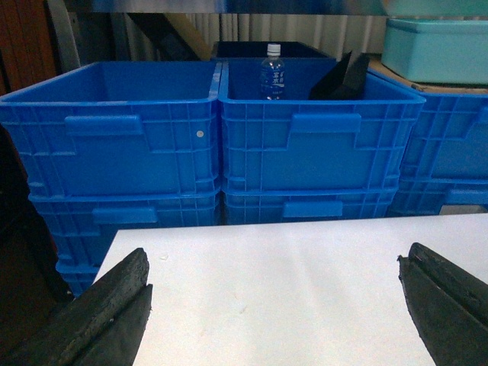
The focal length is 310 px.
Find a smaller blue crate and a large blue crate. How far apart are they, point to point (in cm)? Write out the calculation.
Smaller blue crate: pixel (339, 205), depth ≈ 53.0 cm
Large blue crate: pixel (104, 129), depth ≈ 42.3 cm
Difference across the image ≈ 37.1 cm
Depth difference = 53.0 - 42.3 = 10.7 cm
Straight-line distance = √(difference across the image² + depth difference²) = √(37.1² + 10.7²) = 38.6 cm
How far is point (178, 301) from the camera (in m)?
0.391
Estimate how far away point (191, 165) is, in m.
0.477
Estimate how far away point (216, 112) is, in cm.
45.4
